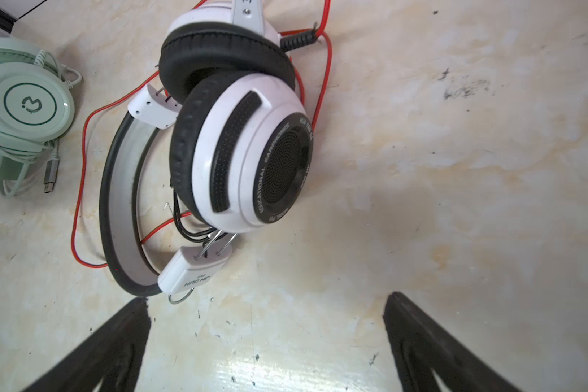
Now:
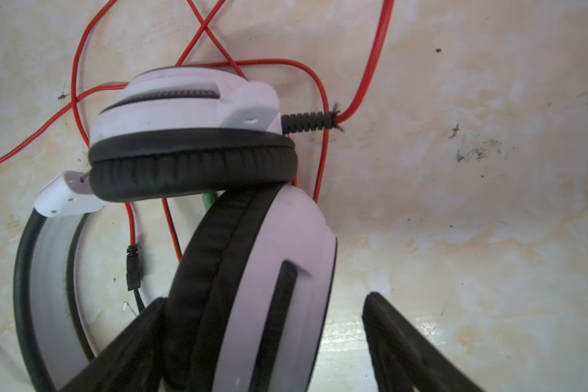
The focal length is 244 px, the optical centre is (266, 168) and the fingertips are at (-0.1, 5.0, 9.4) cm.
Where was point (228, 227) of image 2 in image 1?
[223, 76]
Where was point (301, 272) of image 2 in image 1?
[262, 102]
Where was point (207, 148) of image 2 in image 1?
[221, 32]
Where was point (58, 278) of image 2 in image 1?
[129, 175]
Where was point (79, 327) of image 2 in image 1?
[134, 214]
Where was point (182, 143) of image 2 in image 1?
[208, 28]
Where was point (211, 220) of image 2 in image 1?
[215, 74]
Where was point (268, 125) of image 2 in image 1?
[264, 31]
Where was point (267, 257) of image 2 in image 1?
[241, 86]
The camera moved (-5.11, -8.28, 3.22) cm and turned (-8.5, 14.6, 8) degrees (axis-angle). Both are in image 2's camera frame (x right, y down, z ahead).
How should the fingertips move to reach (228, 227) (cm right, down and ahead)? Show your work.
Match in image 1: (223, 76)
Lens distortion: small
Corrected for the turn = (223, 76) rotated by (8.5, -14.6, -8) degrees = (130, 34)
Parallax in y = 34 - 227 = -193 px
Pixels from centre = 34 - 168 = -134 px
Depth = (focal length * move down - pixels from centre * move ahead) / parallax = (244 * (-8.28) - (-134) * 3.22) / (-193) = (-2020.32 - (-431.48)) / (-193) = -1588.84 / (-193) = 8.2 cm
Right of the camera = (x - centre x) * depth / focal length = (228 - 266) * 8.2 / 244 = -1.3 cm
Down from the camera = (y - centre y) * depth / focal length = (227 - 168) * 8.2 / 244 = 2.0 cm
Offset = (right, down, depth) - fingertips = (-1.3, 2.0, 8.2) - (-0.1, 5.0, 9.4) = (-1.2, -3.0, -1.2) cm
Between the fingers? no
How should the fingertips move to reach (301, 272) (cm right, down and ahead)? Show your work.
Match in image 1: (262, 102)
Lens distortion: small
Corrected for the turn = (262, 102) rotated by (8.5, -14.6, -8) degrees = (183, 63)
Parallax in y = 63 - 272 = -209 px
Pixels from centre = 63 - 168 = -105 px
Depth = (focal length * move down - pixels from centre * move ahead) / parallax = (244 * (-8.28) - (-105) * 3.22) / (-209) = (-2020.32 - (-338.1)) / (-209) = -1682.22 / (-209) = 8.0 cm
Right of the camera: about 1.2 cm
Down from the camera: about 3.2 cm
Offset = (right, down, depth) - fingertips = (1.2, 3.2, 8.0) - (-0.1, 5.0, 9.4) = (1.3, -1.8, -1.4) cm
Between the fingers? no
